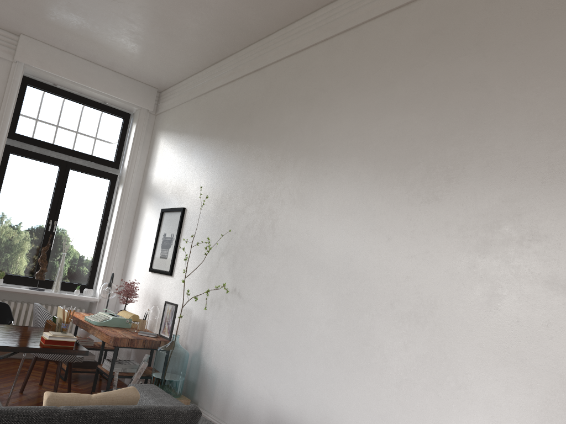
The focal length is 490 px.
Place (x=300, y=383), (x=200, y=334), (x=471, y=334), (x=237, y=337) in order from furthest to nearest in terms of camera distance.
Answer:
1. (x=200, y=334)
2. (x=237, y=337)
3. (x=300, y=383)
4. (x=471, y=334)

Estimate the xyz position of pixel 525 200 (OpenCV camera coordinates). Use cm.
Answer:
(128, -12, 259)

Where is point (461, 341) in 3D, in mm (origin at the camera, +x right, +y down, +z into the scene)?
(982, 655, 2700)

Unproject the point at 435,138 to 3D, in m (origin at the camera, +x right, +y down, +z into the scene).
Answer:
(0.98, -0.54, 3.14)

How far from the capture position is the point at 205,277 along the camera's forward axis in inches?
199

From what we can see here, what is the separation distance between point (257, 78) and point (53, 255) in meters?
3.77

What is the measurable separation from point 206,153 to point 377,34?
8.37 feet

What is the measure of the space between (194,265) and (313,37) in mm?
2620

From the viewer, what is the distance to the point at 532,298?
2.45 meters

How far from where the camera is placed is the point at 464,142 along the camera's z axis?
296 cm

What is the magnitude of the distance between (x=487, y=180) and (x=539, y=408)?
122 cm

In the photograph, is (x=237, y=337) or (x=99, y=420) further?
(x=237, y=337)

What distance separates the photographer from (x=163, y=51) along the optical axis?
5.85 meters

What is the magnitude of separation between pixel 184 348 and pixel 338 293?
1.94m

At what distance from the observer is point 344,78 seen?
399cm

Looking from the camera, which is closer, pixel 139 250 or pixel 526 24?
pixel 526 24

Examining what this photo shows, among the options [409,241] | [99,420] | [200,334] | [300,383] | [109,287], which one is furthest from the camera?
[109,287]

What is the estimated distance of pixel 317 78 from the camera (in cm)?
428

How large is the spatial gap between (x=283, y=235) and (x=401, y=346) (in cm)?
153

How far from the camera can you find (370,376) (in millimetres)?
3135

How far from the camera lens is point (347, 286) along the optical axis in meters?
3.46

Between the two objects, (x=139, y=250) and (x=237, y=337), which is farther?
(x=139, y=250)

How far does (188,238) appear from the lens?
5.57 metres
